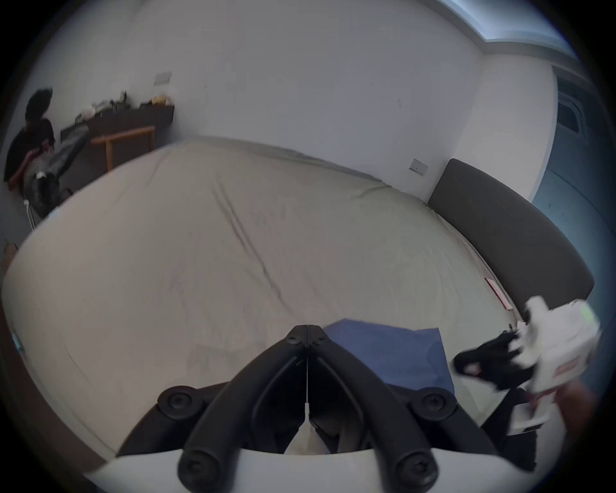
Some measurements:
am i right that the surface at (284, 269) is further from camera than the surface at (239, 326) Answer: Yes.
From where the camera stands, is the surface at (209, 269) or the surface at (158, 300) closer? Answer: The surface at (158, 300).
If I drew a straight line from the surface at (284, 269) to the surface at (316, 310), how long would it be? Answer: 0.093 meters.
